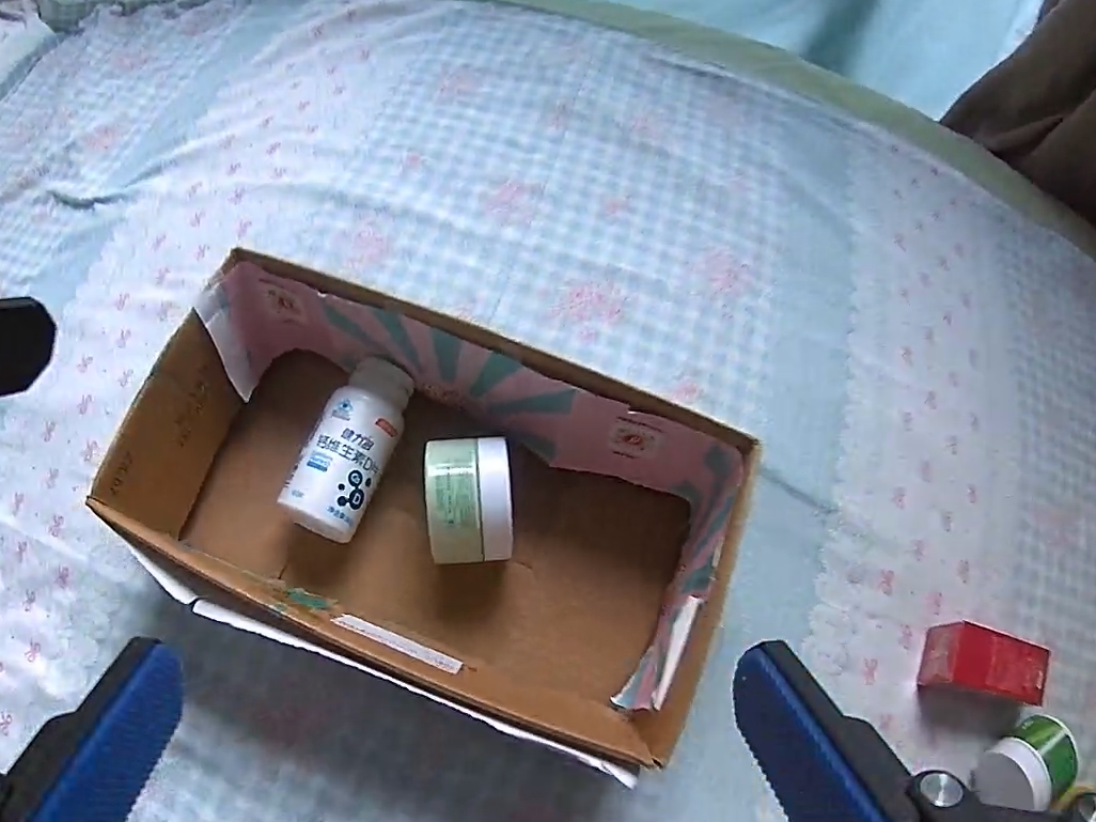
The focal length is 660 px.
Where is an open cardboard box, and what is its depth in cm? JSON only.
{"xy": [154, 428], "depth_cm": 34.4}
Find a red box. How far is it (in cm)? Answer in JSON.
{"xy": [984, 660], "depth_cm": 30.3}
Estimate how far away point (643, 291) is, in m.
0.442
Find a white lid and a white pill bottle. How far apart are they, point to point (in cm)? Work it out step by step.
White lid: at (497, 500), depth ≈ 33.1 cm
White pill bottle: at (343, 465), depth ≈ 36.3 cm
Difference in the image plane ≈ 8.5 cm
Depth difference = 36.3 - 33.1 = 3.2 cm
Straight-line distance = sqrt(difference in the image plane^2 + depth difference^2) = sqrt(8.5^2 + 3.2^2) = 9.1 cm
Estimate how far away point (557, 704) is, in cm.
30.7
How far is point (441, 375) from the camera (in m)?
0.380
